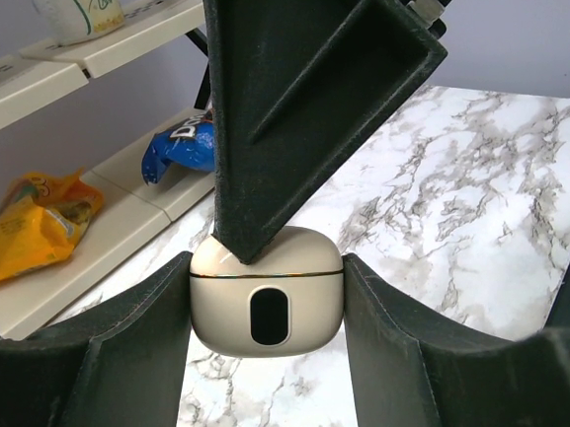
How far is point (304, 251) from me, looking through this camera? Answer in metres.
0.127 m
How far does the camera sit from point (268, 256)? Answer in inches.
4.9 in
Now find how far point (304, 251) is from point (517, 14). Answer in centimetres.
62.7 cm
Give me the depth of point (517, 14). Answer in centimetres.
56.1 cm
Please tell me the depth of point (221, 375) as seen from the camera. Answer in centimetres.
35.4 cm
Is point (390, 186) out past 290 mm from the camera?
Yep
